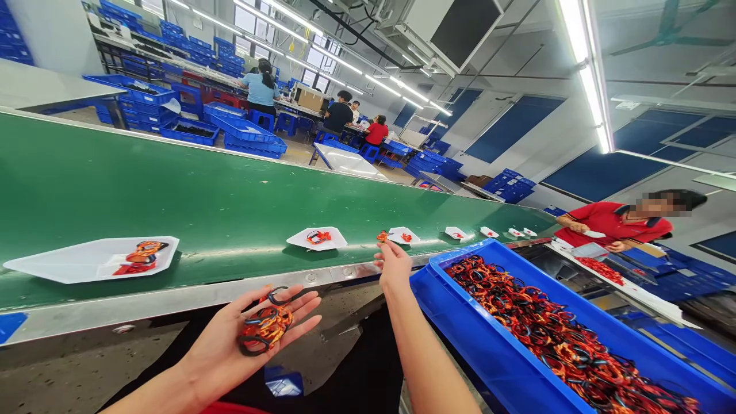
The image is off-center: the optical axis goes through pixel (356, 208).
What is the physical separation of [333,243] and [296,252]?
0.282ft

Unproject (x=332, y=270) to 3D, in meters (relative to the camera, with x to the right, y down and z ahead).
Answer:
(-0.051, 0.173, 0.377)

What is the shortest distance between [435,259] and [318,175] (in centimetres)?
60.8

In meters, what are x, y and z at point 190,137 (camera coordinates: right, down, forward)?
(-1.884, -1.069, 2.037)

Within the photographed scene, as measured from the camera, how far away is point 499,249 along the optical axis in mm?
605

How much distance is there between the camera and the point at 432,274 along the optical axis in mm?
347

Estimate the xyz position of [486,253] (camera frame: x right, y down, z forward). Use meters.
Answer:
(0.454, 0.209, 0.627)

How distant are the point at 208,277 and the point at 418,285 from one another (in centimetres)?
39.0

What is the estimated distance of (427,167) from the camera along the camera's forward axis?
446.1cm

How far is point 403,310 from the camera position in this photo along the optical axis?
0.284 m

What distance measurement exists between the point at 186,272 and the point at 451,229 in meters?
0.841

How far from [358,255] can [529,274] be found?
551 millimetres

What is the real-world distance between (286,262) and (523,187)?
9941 millimetres

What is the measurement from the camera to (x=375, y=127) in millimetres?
3796

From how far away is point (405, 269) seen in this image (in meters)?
0.340

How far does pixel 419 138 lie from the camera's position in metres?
5.584

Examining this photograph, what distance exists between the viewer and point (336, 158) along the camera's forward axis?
3.961 meters

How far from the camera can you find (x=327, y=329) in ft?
2.838
